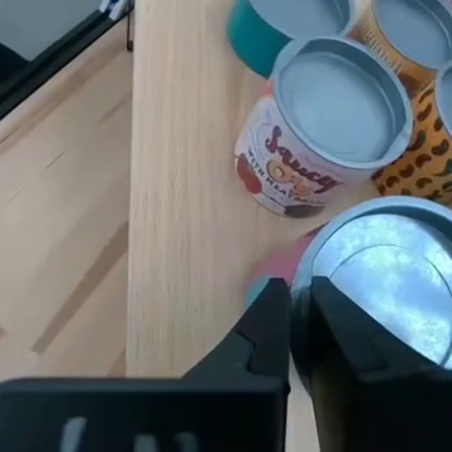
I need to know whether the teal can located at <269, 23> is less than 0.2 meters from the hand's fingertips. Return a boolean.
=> True
